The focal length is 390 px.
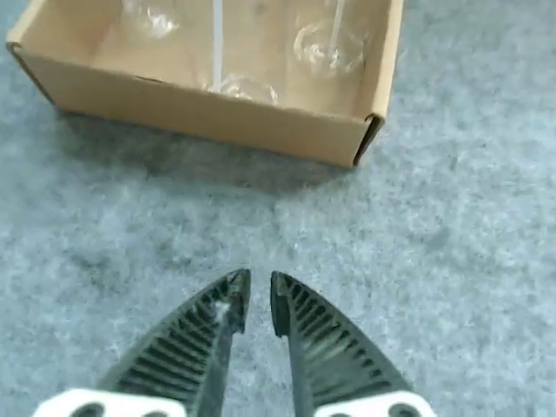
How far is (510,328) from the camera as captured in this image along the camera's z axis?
158mm

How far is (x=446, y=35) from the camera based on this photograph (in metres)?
0.22

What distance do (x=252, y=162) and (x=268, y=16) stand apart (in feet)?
0.31

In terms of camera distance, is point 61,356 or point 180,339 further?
point 61,356

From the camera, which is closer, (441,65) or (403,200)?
(403,200)

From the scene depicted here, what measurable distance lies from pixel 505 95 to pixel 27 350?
24.8 centimetres

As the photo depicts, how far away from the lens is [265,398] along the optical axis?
0.14 m

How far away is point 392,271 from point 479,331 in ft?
0.13

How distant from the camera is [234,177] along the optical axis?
180 mm

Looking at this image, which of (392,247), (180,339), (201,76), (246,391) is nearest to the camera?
(180,339)

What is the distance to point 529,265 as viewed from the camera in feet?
0.56

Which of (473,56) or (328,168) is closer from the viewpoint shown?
(328,168)

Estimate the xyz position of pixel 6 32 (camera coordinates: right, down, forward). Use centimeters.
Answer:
(-15.2, -9.5, 20.9)

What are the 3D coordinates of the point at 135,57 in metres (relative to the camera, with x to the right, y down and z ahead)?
(-0.079, -0.078, 0.204)

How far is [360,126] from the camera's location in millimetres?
157

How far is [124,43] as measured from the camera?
0.21 metres

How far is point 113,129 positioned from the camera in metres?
0.19

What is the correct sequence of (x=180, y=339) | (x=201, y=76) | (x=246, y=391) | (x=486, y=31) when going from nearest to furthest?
1. (x=180, y=339)
2. (x=246, y=391)
3. (x=201, y=76)
4. (x=486, y=31)

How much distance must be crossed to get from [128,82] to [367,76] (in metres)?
0.10

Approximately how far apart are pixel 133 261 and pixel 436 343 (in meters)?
0.13

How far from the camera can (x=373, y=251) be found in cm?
16.8

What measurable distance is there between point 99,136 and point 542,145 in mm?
216

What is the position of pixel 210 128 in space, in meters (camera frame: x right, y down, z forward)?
(-0.035, -0.037, 0.179)
